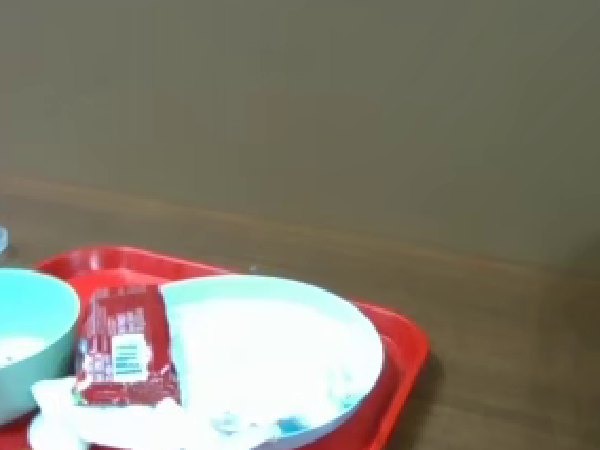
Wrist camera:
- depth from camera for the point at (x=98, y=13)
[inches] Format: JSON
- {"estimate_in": 26.2}
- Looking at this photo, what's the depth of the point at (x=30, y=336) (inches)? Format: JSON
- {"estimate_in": 17.8}
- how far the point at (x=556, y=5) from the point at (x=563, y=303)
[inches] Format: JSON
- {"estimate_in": 9.4}
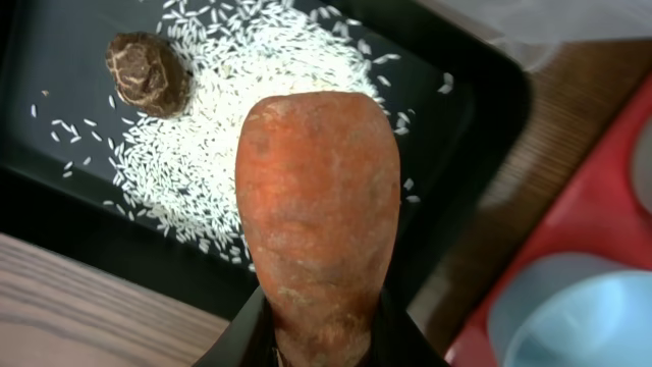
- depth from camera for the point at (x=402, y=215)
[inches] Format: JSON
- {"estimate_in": 8.3}
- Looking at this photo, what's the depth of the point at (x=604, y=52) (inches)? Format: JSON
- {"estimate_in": 7.4}
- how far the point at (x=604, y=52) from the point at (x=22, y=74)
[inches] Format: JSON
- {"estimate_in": 12.9}
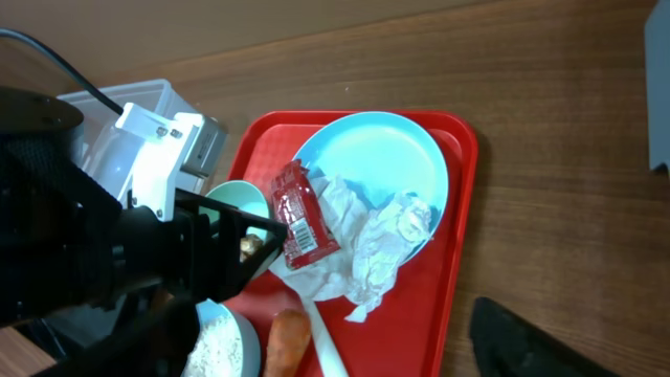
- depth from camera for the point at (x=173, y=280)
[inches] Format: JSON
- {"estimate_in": 9.1}
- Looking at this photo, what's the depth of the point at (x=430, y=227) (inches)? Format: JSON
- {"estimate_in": 12.0}
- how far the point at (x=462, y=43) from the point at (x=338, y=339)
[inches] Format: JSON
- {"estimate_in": 13.7}
